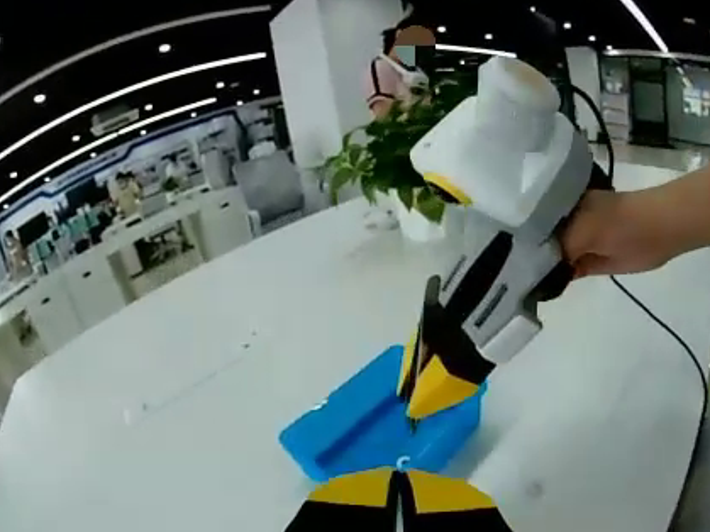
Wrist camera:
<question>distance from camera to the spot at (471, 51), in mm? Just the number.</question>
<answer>4846</answer>
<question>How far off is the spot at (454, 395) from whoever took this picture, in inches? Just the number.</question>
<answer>7.4</answer>
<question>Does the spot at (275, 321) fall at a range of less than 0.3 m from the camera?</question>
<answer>no</answer>
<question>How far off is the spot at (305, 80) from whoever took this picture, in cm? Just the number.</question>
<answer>284.4</answer>
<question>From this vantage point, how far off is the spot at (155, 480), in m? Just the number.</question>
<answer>0.327</answer>
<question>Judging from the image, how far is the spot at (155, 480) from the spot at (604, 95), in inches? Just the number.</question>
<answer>274.4</answer>
